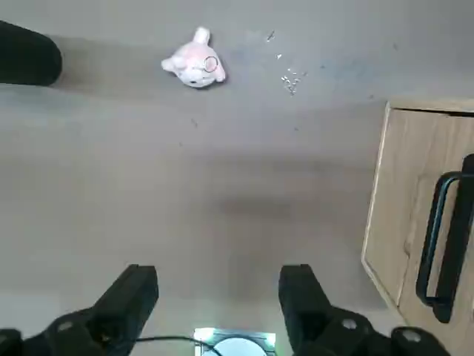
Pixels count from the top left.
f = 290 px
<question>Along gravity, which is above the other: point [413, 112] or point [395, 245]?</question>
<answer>It's point [395, 245].</answer>
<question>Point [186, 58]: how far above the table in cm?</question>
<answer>Its height is 8.3 centimetres.</answer>
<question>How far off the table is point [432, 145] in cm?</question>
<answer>Its height is 16.2 centimetres.</answer>
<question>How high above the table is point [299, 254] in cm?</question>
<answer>Its height is 0.0 centimetres.</answer>
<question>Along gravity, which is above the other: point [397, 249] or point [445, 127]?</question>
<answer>Point [445, 127] is higher.</answer>
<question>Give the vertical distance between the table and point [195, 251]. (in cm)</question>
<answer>Its height is 0.0 centimetres.</answer>
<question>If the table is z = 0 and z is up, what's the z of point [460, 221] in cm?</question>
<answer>It's 24.7 centimetres up.</answer>
